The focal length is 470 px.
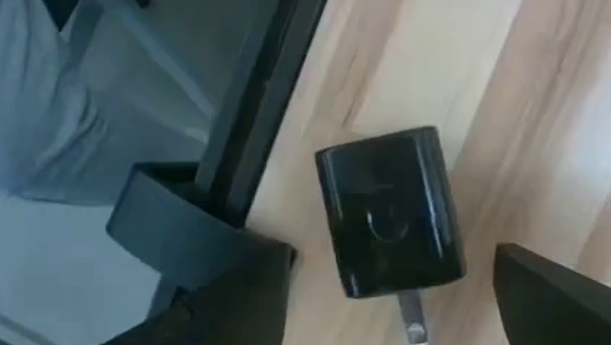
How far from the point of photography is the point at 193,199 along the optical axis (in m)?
0.152

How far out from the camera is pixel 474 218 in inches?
5.34

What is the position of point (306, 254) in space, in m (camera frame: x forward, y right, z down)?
(0.149, 0.001, 0.026)

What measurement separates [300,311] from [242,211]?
0.121 ft

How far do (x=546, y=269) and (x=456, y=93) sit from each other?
0.216ft

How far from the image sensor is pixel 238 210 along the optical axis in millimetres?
153

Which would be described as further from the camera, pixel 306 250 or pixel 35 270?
pixel 35 270

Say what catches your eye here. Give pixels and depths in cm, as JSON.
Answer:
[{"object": "metal prong", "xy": [414, 319], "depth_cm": 12.4}]

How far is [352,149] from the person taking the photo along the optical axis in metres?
0.113

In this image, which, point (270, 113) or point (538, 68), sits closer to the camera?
point (538, 68)

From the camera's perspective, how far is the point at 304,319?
0.492 ft

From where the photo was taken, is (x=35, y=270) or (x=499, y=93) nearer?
(x=499, y=93)

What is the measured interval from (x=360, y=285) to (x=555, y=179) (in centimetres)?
6.6

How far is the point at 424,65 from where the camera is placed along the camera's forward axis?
0.138 m

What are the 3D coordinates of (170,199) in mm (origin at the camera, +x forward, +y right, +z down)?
(150, -41, 9)

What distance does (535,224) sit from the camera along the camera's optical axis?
13.1 centimetres

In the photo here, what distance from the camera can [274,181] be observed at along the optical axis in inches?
5.93

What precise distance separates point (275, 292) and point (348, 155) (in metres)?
0.038
